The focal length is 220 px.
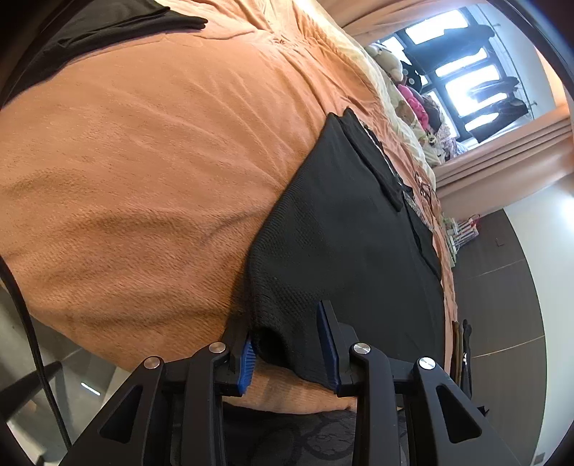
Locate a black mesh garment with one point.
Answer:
(344, 258)

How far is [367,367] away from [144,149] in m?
0.15

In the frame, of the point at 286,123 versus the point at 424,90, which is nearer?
the point at 286,123

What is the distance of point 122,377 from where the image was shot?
2.57 inches

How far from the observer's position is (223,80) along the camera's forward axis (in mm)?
175

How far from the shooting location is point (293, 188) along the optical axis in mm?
176

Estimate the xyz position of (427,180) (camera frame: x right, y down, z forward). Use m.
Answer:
(0.722, -0.350, 0.947)

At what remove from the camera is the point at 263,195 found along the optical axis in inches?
6.18

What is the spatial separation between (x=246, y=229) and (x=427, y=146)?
1.87 meters

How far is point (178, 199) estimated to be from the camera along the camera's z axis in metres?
0.11

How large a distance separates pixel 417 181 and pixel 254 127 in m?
0.93

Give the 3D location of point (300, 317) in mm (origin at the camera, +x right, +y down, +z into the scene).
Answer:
(8, 42, 128)

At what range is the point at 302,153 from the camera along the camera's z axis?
0.22 metres

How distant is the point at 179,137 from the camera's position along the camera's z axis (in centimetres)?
12.0

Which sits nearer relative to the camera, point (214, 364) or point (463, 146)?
point (214, 364)

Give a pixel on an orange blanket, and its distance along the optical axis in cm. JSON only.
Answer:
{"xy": [144, 172], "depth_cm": 9.6}

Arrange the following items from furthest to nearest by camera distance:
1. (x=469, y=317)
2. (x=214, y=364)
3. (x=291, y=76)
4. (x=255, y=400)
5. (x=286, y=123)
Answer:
(x=469, y=317) → (x=291, y=76) → (x=286, y=123) → (x=255, y=400) → (x=214, y=364)

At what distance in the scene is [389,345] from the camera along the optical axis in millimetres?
202

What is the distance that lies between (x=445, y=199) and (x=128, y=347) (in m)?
2.09
